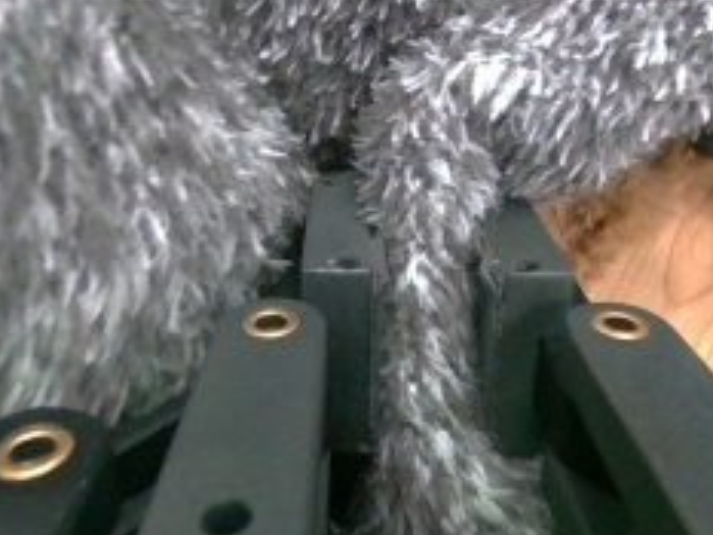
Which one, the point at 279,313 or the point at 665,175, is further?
the point at 665,175

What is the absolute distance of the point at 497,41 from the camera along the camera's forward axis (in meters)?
0.097

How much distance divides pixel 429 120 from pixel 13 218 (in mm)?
56

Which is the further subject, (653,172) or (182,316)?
(653,172)

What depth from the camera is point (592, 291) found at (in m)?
0.198

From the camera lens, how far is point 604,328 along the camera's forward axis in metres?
0.076

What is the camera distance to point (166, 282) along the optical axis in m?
0.095

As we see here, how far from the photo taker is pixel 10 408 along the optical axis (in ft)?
0.267

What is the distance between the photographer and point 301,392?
6.6 cm

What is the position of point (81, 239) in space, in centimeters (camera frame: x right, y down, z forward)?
(-3.5, -0.4, 8.6)

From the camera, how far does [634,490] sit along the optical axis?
2.33 inches

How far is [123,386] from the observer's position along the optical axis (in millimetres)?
80

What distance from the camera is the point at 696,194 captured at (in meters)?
0.225

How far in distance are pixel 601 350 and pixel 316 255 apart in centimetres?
3.6

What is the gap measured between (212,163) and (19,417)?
4.9cm

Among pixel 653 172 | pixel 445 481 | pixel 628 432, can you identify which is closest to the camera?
pixel 628 432

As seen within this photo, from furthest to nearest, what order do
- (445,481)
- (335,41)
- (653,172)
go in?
(653,172), (335,41), (445,481)

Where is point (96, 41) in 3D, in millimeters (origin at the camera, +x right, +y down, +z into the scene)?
(-35, -30, 87)

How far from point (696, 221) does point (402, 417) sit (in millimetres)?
175

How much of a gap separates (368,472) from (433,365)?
0.056 feet

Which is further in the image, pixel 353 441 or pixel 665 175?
pixel 665 175

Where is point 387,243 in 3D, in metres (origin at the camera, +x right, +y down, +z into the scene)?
(0.004, -0.003, 0.091)

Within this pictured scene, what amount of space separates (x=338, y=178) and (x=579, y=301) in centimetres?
4.3
